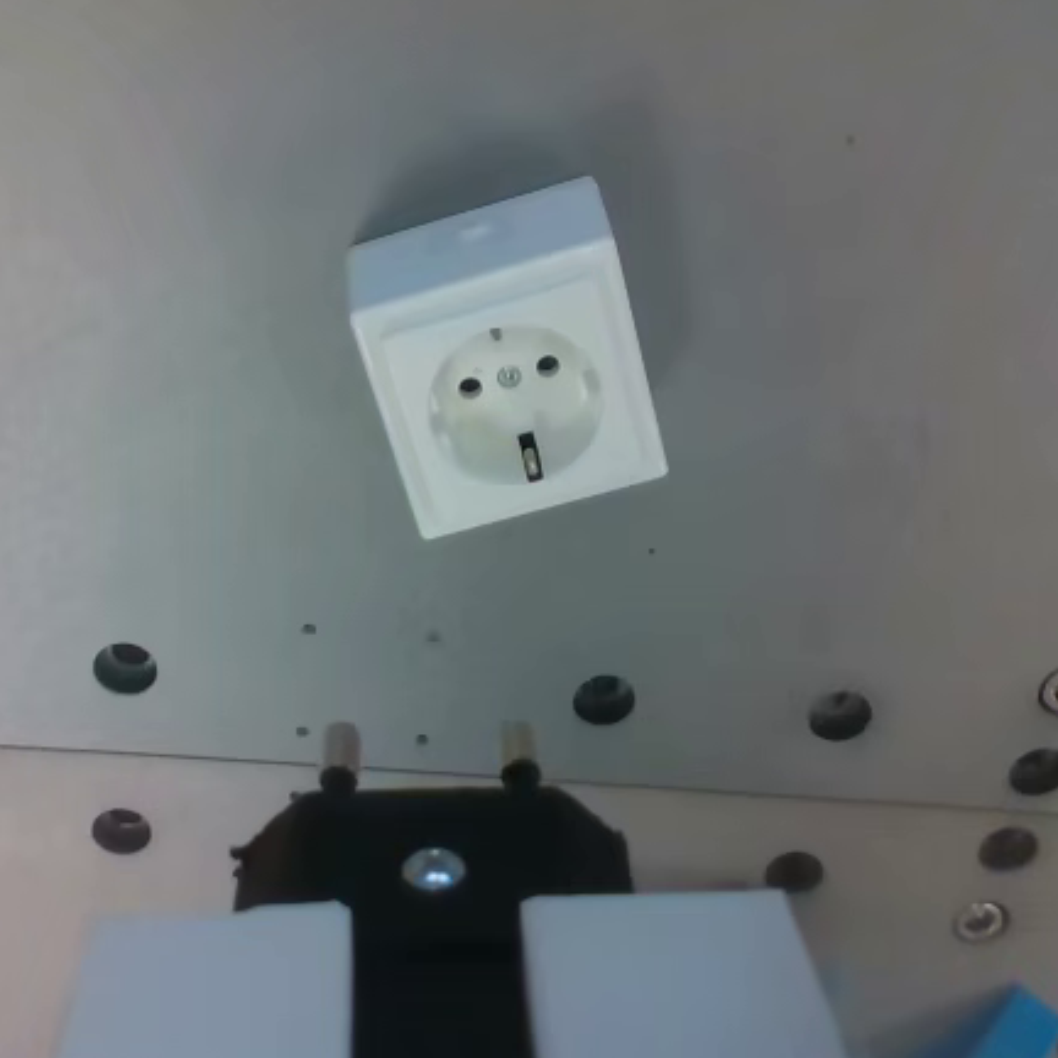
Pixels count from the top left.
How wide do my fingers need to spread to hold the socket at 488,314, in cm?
5.9 centimeters
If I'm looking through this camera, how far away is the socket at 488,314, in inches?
12.8 inches
